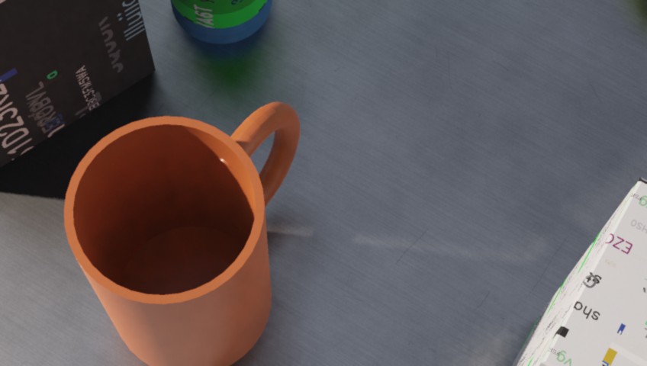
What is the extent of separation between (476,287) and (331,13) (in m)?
0.145

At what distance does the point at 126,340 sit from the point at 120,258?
0.116 ft

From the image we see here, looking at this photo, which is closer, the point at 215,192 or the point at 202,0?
the point at 215,192

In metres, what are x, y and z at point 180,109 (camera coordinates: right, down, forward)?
(-0.064, -0.033, 0.531)

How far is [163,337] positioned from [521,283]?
0.161 meters

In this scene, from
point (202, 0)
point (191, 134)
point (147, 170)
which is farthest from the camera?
point (202, 0)

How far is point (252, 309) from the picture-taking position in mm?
447

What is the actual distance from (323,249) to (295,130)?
0.237 feet

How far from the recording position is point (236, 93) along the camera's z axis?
53.4cm

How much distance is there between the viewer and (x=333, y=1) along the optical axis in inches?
21.74

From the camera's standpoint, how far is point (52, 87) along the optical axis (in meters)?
0.491

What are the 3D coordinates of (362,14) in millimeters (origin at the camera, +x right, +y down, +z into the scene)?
(18, -78, 550)

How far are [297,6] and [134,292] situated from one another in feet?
0.682

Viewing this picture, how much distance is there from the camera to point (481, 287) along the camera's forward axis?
504 millimetres

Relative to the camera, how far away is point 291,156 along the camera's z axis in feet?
1.557

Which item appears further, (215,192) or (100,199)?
(215,192)

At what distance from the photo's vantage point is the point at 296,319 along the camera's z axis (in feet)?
1.631

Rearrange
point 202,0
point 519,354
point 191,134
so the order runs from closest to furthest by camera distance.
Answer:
point 191,134 < point 519,354 < point 202,0

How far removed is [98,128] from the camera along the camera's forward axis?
527mm

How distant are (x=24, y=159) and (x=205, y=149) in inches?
5.21

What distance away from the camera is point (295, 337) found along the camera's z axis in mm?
494

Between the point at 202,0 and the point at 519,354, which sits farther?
the point at 202,0

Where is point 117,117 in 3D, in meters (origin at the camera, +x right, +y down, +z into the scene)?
(-0.091, -0.029, 0.529)
